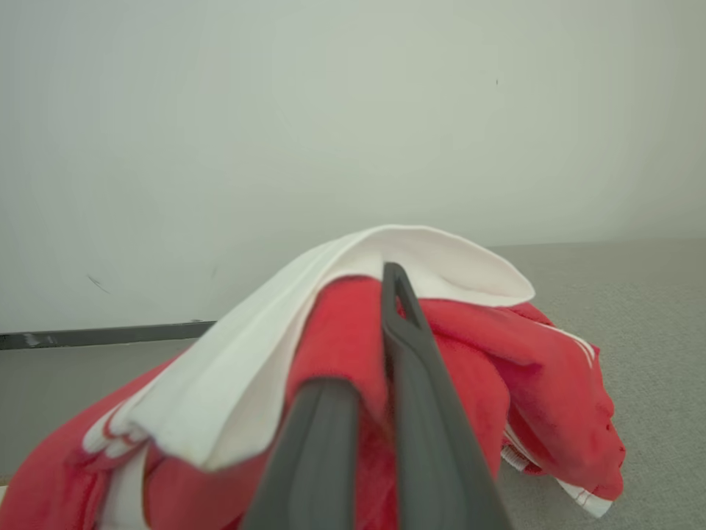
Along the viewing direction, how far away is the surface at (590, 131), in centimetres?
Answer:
Approximately 71.6 cm.
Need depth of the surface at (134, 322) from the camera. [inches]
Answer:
Depth: 33.5 in.
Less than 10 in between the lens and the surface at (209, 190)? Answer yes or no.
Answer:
no
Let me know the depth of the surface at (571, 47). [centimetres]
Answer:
It's 63.1 cm away.
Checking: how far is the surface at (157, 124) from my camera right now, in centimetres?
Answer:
65.2 cm or so.
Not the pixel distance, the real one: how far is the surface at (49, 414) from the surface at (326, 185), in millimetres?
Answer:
That's roughly 699 mm.
